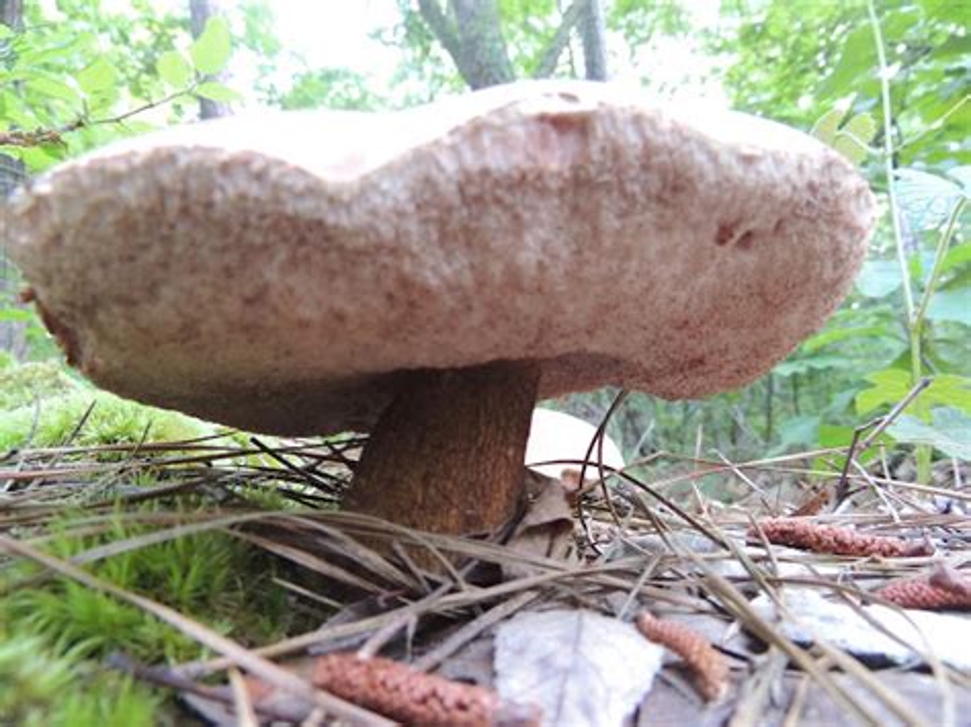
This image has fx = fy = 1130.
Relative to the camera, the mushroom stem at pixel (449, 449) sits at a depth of 229 mm.
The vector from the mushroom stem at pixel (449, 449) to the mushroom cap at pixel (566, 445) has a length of 119 mm.
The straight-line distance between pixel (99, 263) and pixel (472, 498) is 85 mm.
